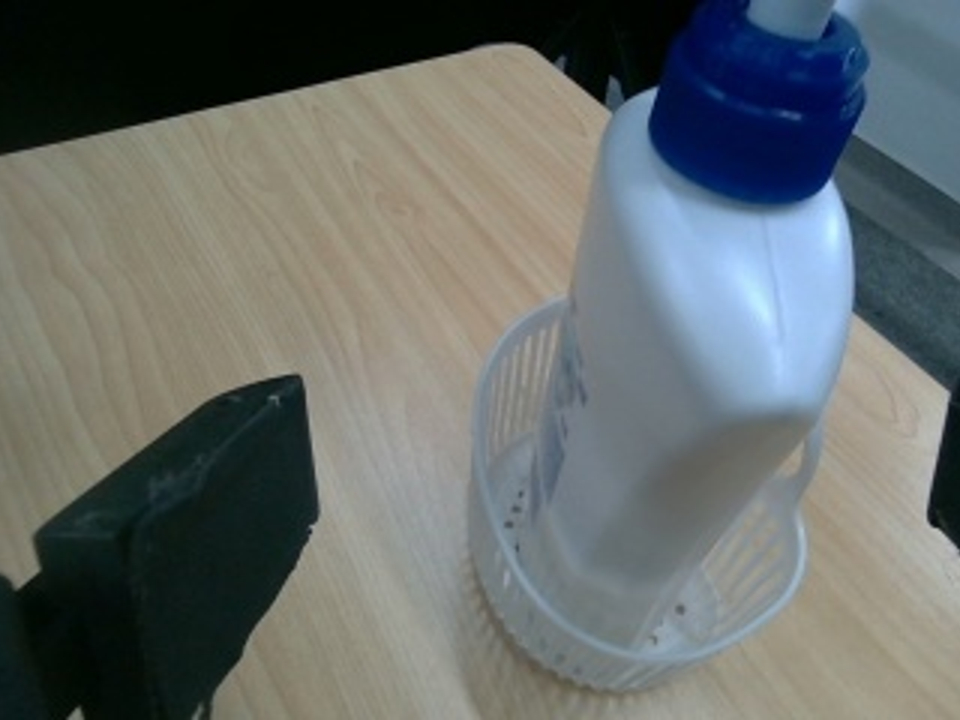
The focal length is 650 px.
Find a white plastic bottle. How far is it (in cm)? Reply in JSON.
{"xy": [709, 346], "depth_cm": 11.5}
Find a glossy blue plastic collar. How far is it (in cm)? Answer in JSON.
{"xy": [757, 91], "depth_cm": 10.6}
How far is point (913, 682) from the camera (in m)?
0.27
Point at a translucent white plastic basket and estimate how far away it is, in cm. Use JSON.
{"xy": [529, 373], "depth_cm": 26.2}
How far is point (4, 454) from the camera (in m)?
0.29
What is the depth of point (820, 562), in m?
0.30
